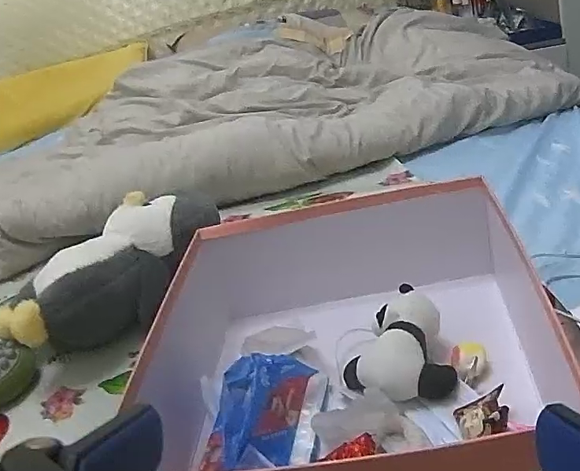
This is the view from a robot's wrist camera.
pixel x=474, y=123 camera depth ... 93.6 centimeters
pixel x=500, y=137 camera depth ... 92.1 centimeters
pixel x=142, y=156 camera depth ... 94.3 centimeters
pixel x=563, y=76 camera depth ... 101.7 centimeters
pixel x=307, y=425 camera depth ... 47.4 centimeters
pixel x=3, y=388 camera depth ... 61.7 centimeters
pixel x=46, y=79 distance from pixel x=142, y=156 ... 126.0 centimeters
